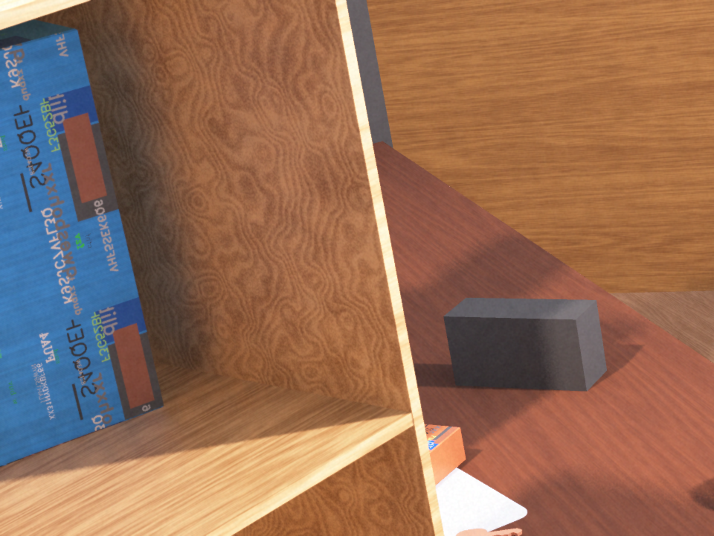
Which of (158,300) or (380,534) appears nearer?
(380,534)

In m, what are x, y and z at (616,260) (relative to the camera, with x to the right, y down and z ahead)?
(0.608, -0.018, 4.416)

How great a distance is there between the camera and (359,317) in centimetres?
88.4

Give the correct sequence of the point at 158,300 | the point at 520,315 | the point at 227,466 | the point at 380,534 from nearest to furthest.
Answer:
the point at 227,466 → the point at 380,534 → the point at 158,300 → the point at 520,315

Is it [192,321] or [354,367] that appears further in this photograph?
[192,321]

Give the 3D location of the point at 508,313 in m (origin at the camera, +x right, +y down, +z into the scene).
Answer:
(0.122, 0.036, 1.515)

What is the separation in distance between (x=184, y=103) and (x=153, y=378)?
5.44 inches

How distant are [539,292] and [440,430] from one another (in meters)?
0.36

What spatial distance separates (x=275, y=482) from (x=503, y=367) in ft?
2.31

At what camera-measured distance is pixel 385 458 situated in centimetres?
90.7

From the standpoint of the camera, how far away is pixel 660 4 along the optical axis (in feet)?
13.62

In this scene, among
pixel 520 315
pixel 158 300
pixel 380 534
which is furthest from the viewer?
pixel 520 315

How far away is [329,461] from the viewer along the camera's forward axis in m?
0.85

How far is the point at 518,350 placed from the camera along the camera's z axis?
1.51m

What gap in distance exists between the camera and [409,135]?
177.88 inches

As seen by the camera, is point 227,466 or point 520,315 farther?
point 520,315

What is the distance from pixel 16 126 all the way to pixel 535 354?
70.4 centimetres

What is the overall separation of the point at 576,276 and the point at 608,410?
32.0cm

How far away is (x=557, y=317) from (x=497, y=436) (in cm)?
11.2

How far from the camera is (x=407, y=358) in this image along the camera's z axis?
0.88 m

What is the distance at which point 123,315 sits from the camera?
92.7cm

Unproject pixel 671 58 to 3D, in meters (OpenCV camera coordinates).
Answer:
(0.700, -0.465, 4.186)

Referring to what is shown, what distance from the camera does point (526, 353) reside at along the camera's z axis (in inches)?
59.36
